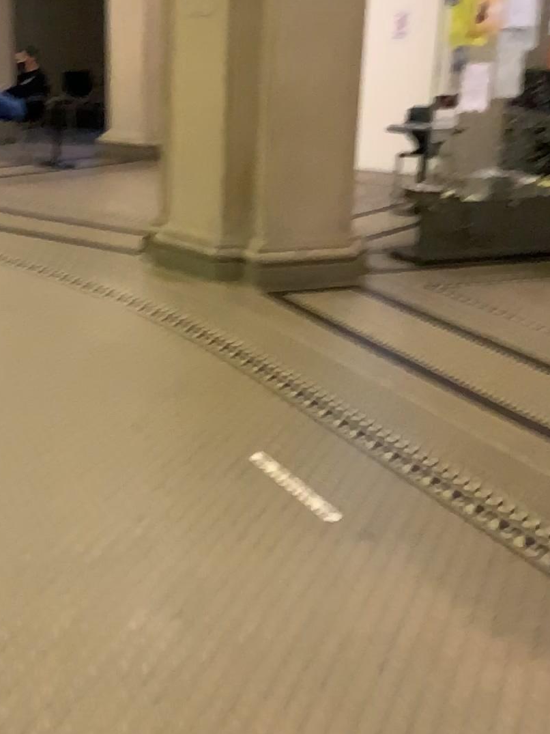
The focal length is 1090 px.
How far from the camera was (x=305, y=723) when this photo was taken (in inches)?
95.7

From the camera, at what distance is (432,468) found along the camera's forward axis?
153 inches

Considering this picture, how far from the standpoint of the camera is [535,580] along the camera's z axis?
315 cm

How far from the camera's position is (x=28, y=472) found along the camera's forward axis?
3.66m

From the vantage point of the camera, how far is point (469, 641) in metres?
2.81

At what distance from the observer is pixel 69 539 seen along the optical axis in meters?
3.22

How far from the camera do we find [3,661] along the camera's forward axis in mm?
2580

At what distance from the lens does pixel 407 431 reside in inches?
166

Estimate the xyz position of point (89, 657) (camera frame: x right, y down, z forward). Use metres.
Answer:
(-0.45, 0.71, 2.63)

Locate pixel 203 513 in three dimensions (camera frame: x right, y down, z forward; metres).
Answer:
(-0.23, 0.47, 3.44)

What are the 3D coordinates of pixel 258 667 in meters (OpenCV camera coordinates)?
(-0.04, 0.72, 2.63)

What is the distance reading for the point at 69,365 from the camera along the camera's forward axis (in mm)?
4724
